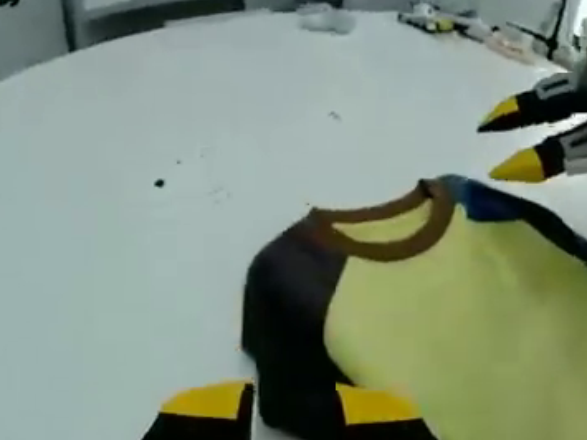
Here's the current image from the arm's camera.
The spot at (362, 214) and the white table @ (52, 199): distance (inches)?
I get 10.8 in.
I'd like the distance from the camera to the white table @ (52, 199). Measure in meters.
Approximately 0.263 m.
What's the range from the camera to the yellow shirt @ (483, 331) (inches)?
About 7.5 in.
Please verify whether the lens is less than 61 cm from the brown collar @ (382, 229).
Yes.
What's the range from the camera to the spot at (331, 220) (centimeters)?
I'd estimate 26.7 cm.
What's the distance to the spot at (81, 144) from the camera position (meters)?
The spot at (81, 144) sits about 0.328 m away.
